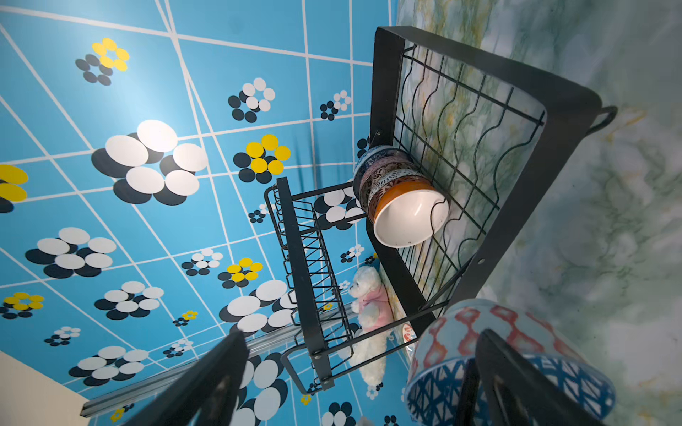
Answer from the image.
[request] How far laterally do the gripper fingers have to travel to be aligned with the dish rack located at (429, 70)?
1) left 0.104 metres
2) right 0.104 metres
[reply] 2)
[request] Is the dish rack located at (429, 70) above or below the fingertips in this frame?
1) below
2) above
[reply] 2)
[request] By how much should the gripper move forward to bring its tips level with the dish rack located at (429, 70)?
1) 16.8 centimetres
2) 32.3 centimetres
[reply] 2)
